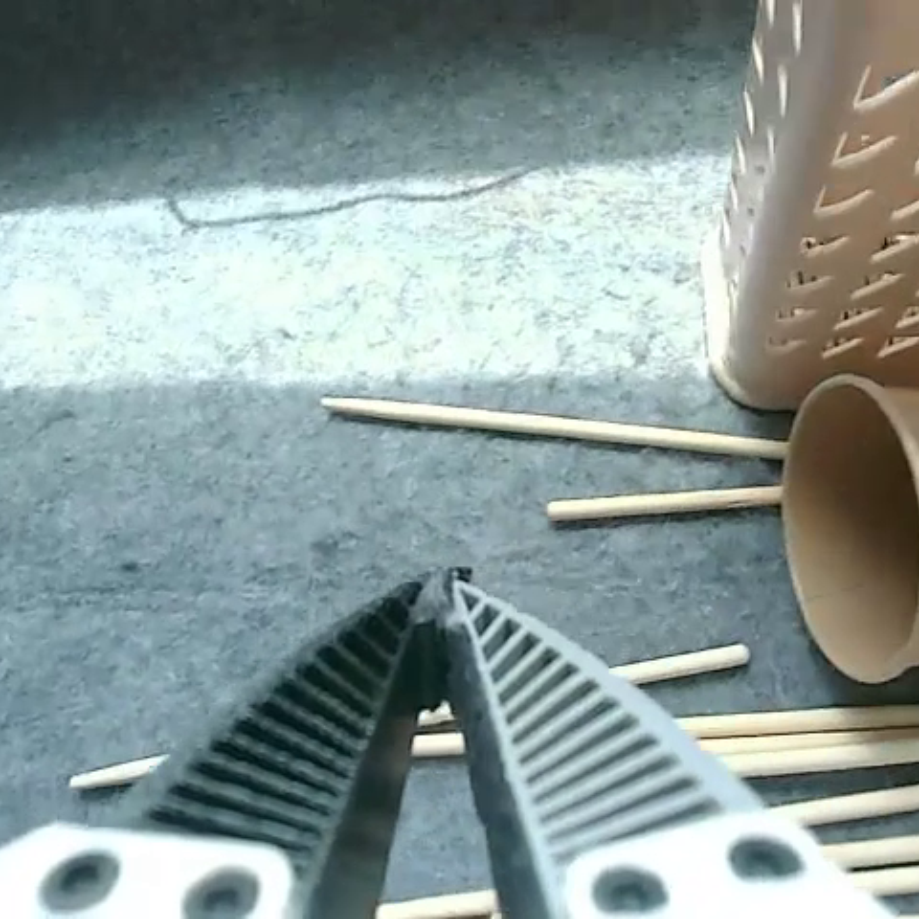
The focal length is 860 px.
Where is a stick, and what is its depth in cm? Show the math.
Position in the image: (718, 498)
Edge pixels: (548, 512), (781, 495)
Apparent span = √((781 - 548)² + (512 - 495)²) = 234 px
True span ≈ 6.7 cm
Depth = focal length · true span / apparent span = 860 · 6.7 / 234 = 24.6 cm
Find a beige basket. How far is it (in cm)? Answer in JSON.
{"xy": [914, 186], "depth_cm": 17.6}
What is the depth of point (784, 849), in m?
0.075
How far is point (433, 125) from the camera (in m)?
0.332
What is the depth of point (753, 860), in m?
0.075
